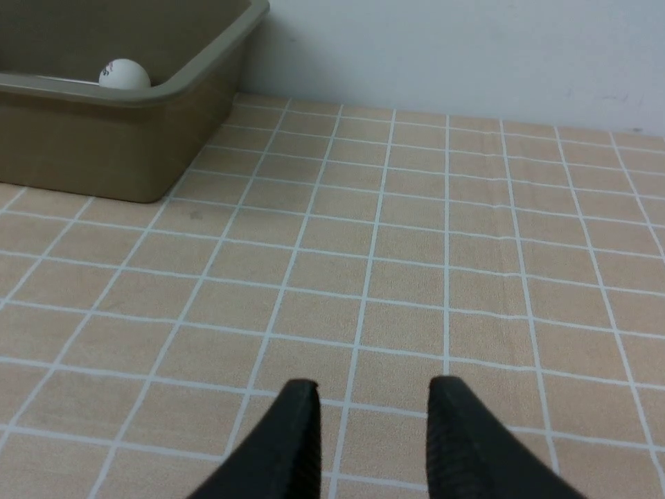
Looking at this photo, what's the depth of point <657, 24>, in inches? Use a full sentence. Looking through the camera, point <657, 24> is about 19.9 in away.
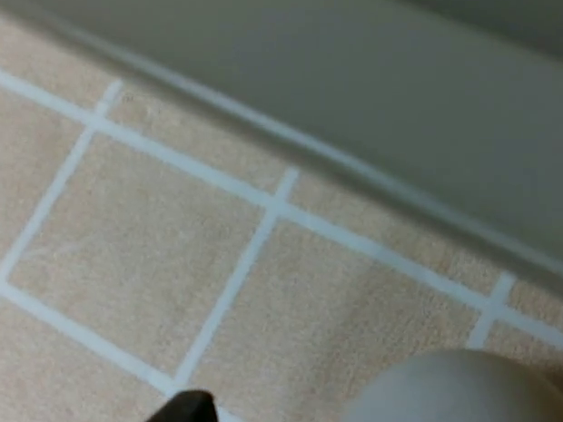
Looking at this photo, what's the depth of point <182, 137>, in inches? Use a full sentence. Looking through the camera, point <182, 137> is about 6.9 in away.
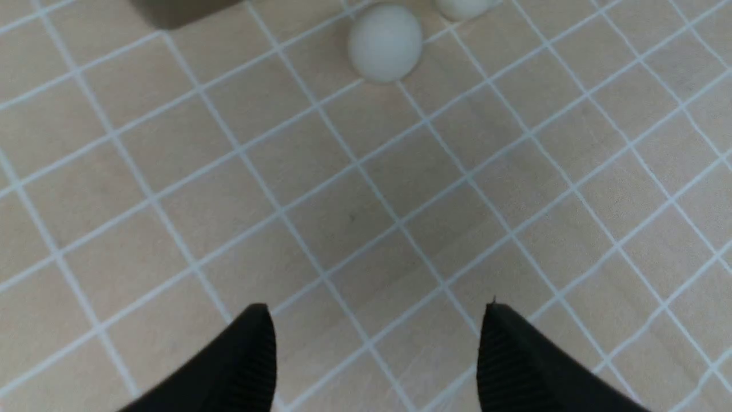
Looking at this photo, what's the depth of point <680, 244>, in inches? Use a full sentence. Looking through the camera, point <680, 244> is about 12.0 in away.
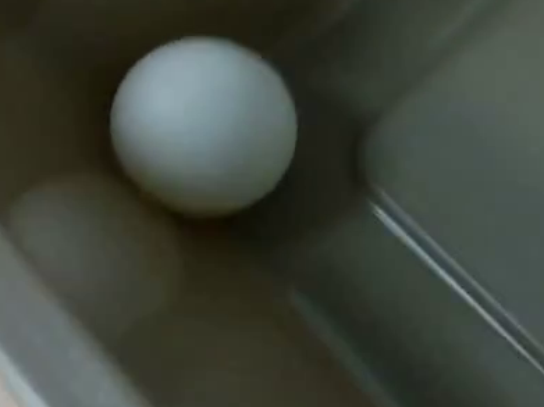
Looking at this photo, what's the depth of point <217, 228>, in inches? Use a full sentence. Looking through the camera, point <217, 228> is about 11.9 in away.
